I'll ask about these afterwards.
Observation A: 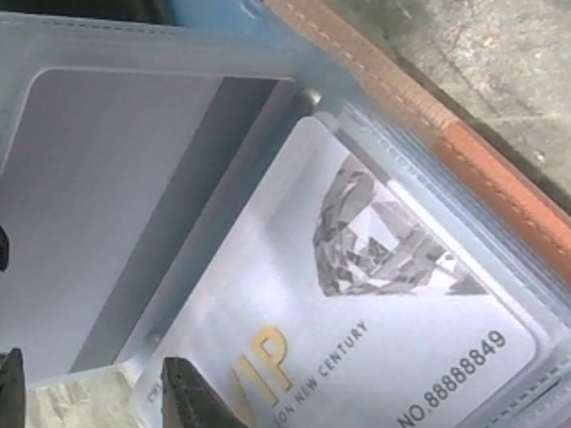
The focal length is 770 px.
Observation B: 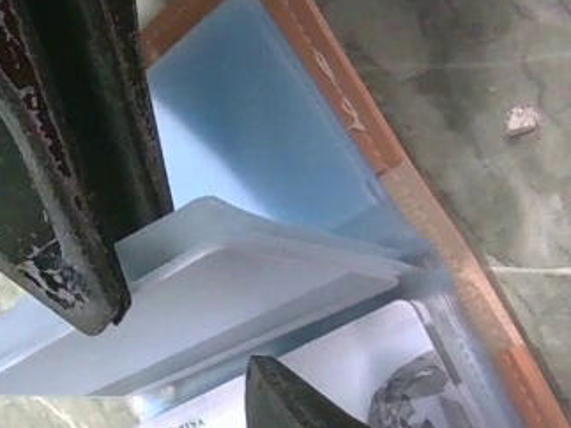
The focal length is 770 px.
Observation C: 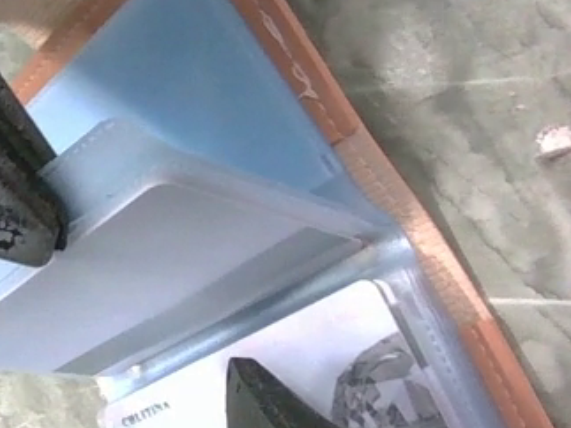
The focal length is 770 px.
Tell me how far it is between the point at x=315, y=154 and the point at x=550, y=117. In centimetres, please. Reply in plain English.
Measured point to point, the point at x=315, y=154 and the point at x=550, y=117 are 4.1 centimeters apart.

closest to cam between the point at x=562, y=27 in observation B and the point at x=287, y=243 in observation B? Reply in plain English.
Of the point at x=287, y=243 in observation B and the point at x=562, y=27 in observation B, the one nearer the lens is the point at x=287, y=243 in observation B.

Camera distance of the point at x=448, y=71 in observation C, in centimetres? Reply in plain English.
Along the camera's viewing axis, the point at x=448, y=71 in observation C is 15.0 centimeters out.

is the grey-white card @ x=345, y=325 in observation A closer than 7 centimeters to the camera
No.

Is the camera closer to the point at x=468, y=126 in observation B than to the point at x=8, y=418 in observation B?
Yes.

